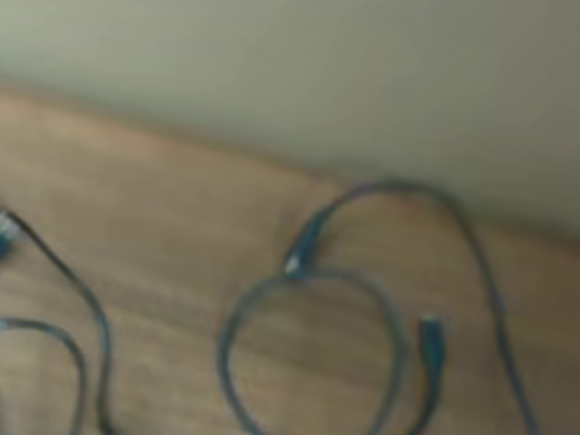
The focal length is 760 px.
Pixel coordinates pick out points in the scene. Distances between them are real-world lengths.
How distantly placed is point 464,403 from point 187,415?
0.174 m

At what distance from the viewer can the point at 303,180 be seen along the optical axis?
0.505m

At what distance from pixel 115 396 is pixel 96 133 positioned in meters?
0.164

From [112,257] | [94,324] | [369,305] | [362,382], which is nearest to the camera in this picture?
[94,324]

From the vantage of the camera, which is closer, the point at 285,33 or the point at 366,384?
the point at 285,33

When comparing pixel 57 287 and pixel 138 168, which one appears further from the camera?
pixel 138 168

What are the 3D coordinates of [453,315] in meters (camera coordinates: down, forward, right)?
(0.062, 0.504, 0.097)

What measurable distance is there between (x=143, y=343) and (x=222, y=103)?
0.511ft

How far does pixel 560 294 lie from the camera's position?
0.555 m

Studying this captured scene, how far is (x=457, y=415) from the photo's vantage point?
0.467 metres

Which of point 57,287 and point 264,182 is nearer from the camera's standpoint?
point 57,287

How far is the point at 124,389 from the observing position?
0.381 m

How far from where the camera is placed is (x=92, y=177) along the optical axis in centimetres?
43.4

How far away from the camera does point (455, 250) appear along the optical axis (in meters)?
0.532

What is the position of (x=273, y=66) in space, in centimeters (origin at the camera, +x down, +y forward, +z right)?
(-8.5, 43.9, -1.1)

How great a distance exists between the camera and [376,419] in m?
0.441

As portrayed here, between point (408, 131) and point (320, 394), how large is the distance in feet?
0.556

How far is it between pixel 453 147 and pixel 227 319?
0.597 feet

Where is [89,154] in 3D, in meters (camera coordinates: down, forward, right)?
(-0.038, 0.442, -0.120)

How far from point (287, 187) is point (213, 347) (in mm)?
128

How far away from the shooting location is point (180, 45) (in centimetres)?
42.4

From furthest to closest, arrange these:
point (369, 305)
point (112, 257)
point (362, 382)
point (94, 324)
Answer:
point (369, 305)
point (362, 382)
point (112, 257)
point (94, 324)

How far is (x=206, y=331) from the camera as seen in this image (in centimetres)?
41.9
